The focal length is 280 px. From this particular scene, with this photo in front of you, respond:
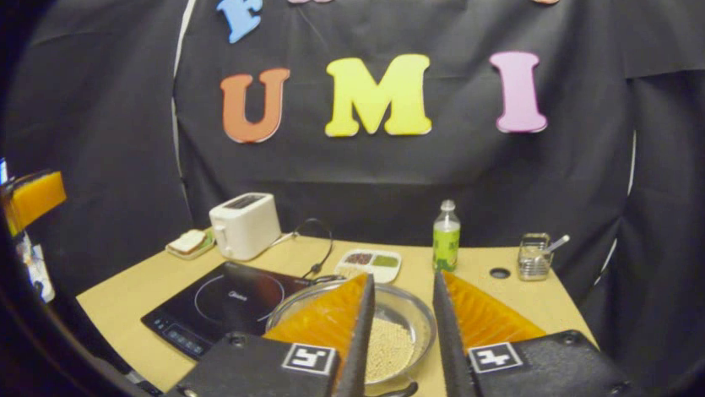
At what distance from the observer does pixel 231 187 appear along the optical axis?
3.304 ft

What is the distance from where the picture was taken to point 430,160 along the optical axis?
2.707 ft

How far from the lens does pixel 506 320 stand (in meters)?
0.081

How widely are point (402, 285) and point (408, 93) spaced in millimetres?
648

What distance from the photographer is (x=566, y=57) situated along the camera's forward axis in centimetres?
55.9

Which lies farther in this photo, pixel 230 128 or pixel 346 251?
pixel 230 128

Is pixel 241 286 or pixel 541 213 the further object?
pixel 541 213

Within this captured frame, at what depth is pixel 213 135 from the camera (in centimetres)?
95.5

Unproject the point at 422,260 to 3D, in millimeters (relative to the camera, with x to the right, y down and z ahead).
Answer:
(185, 196, 707)

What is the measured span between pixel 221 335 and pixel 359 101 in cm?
82.1

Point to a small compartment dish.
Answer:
[367,264]

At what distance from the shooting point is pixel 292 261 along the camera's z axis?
0.735 metres

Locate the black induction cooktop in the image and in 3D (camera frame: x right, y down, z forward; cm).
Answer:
[221, 301], at (-26.6, 23.5, 45.8)

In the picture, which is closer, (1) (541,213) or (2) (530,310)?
(2) (530,310)

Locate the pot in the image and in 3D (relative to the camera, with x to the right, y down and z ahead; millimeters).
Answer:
[421,312], at (114, 236, 439)

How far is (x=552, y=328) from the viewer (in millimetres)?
349

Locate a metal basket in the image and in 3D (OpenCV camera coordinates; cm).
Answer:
(532, 256), at (40.6, 16.7, 51.5)

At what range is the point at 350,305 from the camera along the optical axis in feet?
0.365

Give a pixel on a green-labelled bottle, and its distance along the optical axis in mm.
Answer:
(446,237), 584 mm

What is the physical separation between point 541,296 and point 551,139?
0.562m

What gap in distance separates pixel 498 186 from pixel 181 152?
125.0cm

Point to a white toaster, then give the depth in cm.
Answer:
(244,223), 69.6 cm

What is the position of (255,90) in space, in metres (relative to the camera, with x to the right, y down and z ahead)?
(-0.379, -0.436, 0.893)
